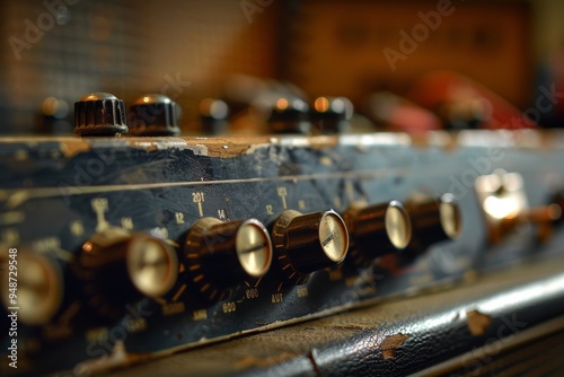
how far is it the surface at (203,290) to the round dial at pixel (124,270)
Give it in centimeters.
3.4 centimeters
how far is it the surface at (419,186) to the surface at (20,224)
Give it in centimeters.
17.7 centimeters
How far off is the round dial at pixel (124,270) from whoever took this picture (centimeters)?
26.1 centimeters
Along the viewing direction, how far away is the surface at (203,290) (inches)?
11.4 inches
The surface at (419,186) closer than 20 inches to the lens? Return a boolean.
true
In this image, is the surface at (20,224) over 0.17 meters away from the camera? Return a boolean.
true
